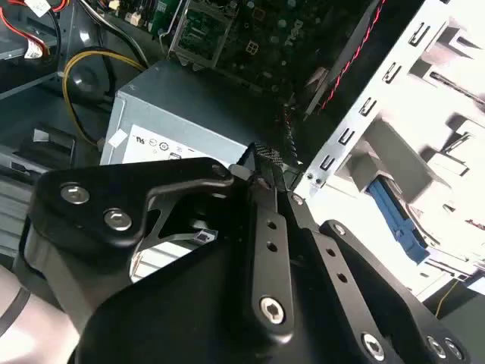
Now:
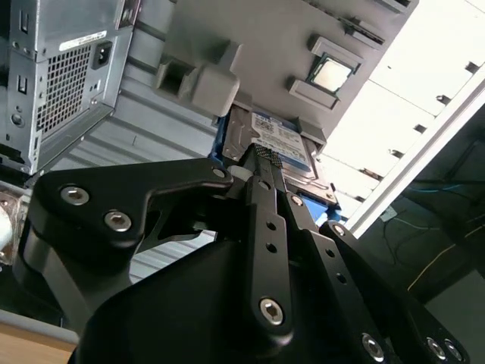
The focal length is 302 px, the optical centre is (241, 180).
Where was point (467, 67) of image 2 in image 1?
out of view
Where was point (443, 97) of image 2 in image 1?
out of view
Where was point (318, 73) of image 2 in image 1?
[456, 148]
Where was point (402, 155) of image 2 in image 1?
out of view
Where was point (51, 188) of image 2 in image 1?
on the gripper
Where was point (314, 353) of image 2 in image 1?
on the gripper
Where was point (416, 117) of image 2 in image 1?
out of view
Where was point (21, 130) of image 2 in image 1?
hidden
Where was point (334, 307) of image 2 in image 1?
on the gripper
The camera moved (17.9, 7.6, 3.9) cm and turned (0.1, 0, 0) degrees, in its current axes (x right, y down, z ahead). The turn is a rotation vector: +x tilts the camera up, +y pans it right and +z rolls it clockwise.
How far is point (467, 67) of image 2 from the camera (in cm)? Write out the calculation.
Match in image 1: out of view, so can't triangulate
Depth by eye ≈ 32.9 cm
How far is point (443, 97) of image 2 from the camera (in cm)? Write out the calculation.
Match in image 1: out of view, so can't triangulate
Depth by eye ≈ 34.7 cm
